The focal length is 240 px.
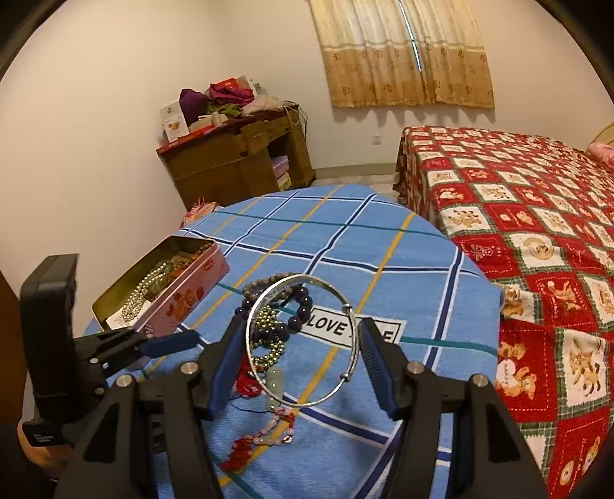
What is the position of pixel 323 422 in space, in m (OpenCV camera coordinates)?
(0.016, 0.111, 0.135)

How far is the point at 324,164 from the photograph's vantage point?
2187 mm

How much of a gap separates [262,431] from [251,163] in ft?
4.29

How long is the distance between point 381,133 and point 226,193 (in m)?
1.47

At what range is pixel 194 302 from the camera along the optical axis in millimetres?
276

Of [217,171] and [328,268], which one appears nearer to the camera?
[328,268]

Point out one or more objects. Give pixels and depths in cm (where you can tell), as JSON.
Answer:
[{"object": "wooden cabinet", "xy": [238, 161], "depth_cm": 114.5}, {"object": "thin silver bangle", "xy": [345, 375]}, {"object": "red quilt", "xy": [529, 215]}]

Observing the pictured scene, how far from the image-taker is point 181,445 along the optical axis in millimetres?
40

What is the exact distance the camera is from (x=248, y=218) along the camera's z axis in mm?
432

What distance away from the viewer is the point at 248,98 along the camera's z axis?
4.440 feet

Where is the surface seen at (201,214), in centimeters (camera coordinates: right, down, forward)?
(-55.9, -27.1, 124.4)

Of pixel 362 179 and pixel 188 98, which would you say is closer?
pixel 188 98

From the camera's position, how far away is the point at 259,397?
0.546ft

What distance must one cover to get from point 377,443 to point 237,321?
0.11 m

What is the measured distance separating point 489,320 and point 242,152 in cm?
127.6

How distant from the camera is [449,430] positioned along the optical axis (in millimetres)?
95

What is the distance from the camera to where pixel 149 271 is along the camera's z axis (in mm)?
350
